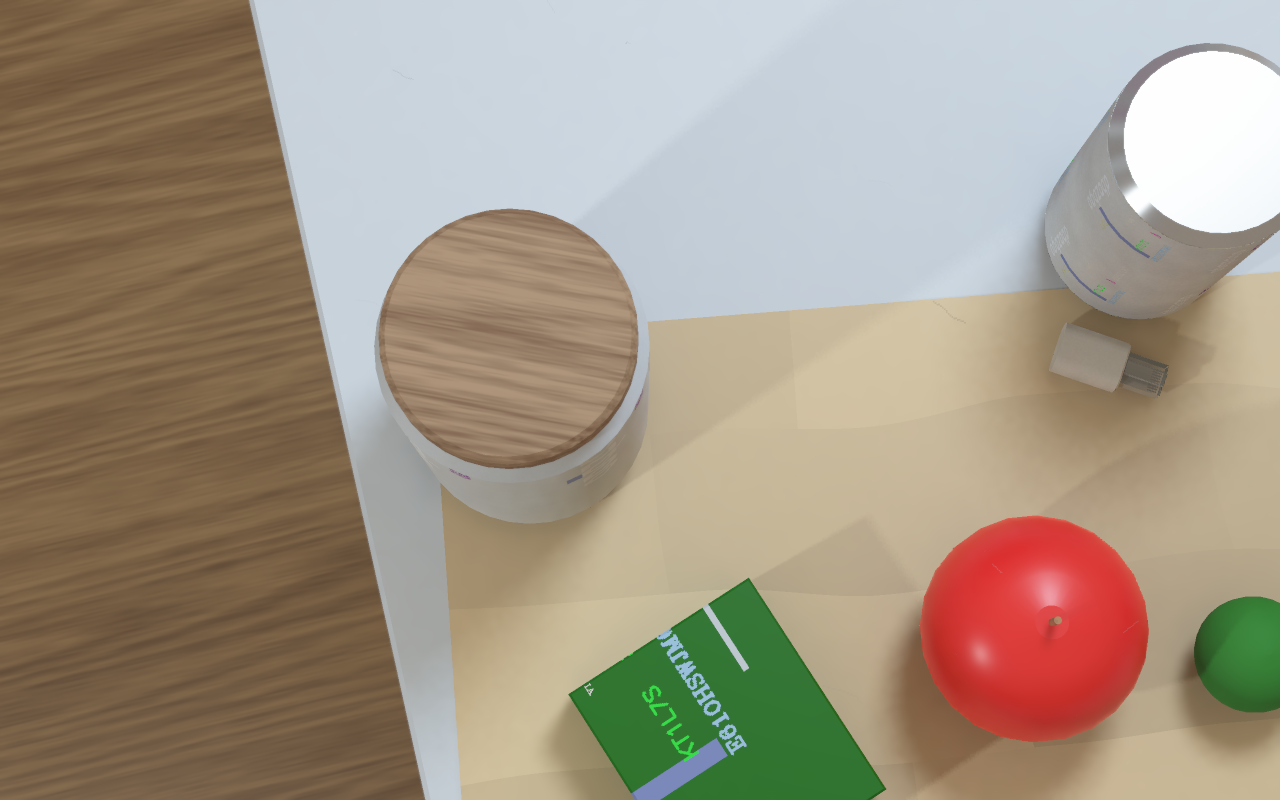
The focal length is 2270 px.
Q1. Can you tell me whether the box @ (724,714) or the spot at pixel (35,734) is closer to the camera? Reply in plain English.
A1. Comparing how far the box @ (724,714) and the spot at pixel (35,734) are from the camera, the nearer is the box @ (724,714).

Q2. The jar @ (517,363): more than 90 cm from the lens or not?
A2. no

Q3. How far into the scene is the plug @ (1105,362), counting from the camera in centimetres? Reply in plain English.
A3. Seen from the camera, the plug @ (1105,362) lies at a depth of 80.4 cm.

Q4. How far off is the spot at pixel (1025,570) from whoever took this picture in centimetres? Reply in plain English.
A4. Measured from the camera, the spot at pixel (1025,570) is 73.8 cm away.

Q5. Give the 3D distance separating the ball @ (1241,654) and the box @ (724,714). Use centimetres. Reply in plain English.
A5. The estimated distance from the box @ (724,714) to the ball @ (1241,654) is 17.4 cm.

